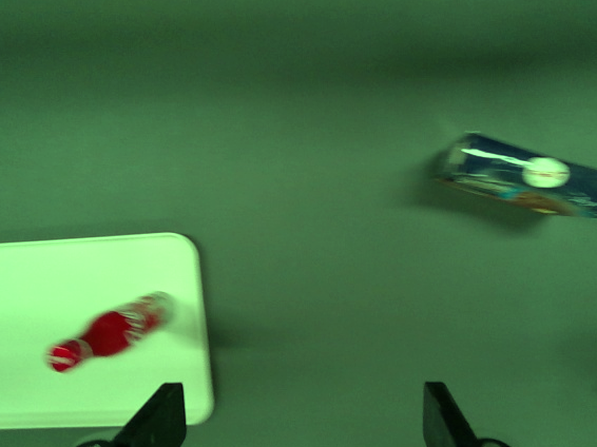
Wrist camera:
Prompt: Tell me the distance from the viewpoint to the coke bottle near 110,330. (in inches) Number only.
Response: 16.7

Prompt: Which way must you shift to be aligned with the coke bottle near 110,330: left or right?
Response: left

